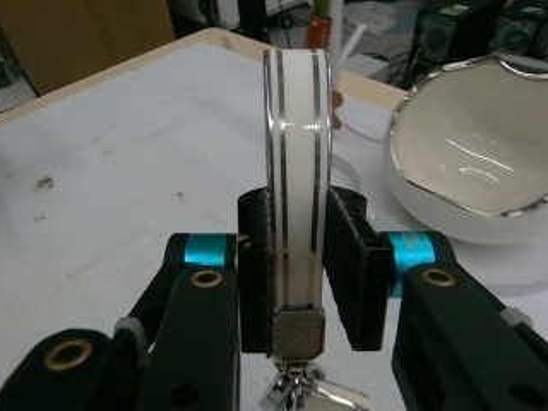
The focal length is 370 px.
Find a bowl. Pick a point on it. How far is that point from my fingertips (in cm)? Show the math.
Where the fingertips would meet: at (289, 226), depth: about 11.2 cm
Bowl: at (497, 161), depth: about 29.0 cm
Forward = object depth - fingertip depth = 29.0 - 11.2 = 17.8 cm
Right of the fingertips: about 17.7 cm
Down from the fingertips: about -4.0 cm
Straight-line distance = sqrt(forward^2 + right^2 + down^2) = sqrt(17.8^2 + 17.7^2 + (-4.0)^2) = 25.4 cm
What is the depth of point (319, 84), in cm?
8.5
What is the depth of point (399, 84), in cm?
157.2
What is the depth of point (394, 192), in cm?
26.8
